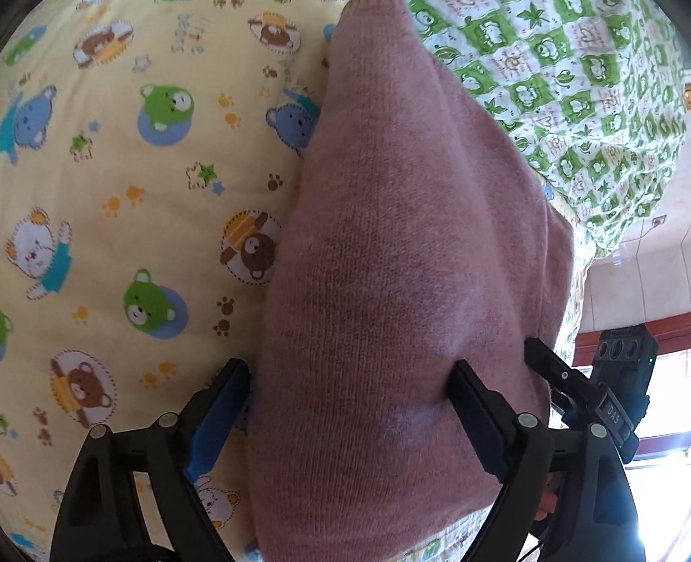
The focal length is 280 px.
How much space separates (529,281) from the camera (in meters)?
0.159

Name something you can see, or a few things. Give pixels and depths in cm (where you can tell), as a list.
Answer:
- green-and-white checked quilt (557, 72)
- yellow bear-print sheet (126, 185): 7.3 cm
- tiled floor (648, 263)
- folded pink knit garment (398, 272): 8.4 cm

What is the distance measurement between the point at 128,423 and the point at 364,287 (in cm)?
10.1

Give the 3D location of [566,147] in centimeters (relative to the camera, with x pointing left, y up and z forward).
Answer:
(-28.3, 17.3, 24.4)

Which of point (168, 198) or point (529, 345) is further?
point (529, 345)

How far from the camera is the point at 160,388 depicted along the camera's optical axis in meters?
0.082

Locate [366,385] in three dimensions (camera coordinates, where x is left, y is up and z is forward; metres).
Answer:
(-0.006, -0.031, 0.080)

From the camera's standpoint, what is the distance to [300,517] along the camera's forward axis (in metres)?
0.072

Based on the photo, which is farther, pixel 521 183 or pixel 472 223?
pixel 521 183

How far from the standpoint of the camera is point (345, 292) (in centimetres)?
8.1

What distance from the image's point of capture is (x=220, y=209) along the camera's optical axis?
0.099 m

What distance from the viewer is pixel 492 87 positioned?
0.651 feet

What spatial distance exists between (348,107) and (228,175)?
5.3cm

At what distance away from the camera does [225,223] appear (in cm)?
10.0

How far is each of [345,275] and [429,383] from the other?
4.9 cm

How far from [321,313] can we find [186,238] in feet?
0.191

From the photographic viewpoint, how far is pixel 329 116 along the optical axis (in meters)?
0.094

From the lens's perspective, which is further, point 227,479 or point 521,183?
point 521,183
